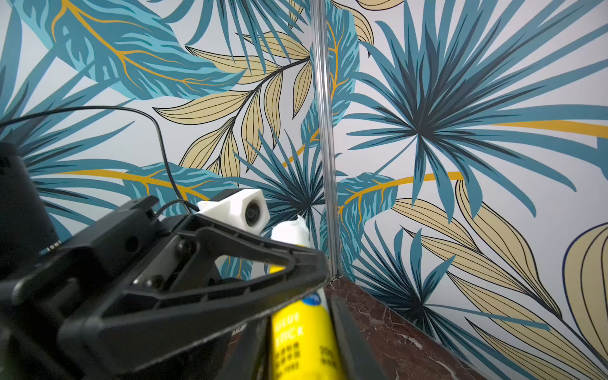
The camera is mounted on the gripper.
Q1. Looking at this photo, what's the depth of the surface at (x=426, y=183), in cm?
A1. Roughly 48.7 cm.

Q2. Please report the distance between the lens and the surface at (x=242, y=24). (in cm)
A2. I'd say 54.7 cm.

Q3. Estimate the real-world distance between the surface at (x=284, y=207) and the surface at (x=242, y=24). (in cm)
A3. 48.0 cm or so.

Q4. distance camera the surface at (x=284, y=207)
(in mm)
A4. Estimated at 688 mm.

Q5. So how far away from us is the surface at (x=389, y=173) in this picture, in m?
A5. Roughly 0.561 m.

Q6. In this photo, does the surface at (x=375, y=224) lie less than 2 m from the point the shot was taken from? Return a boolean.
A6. True

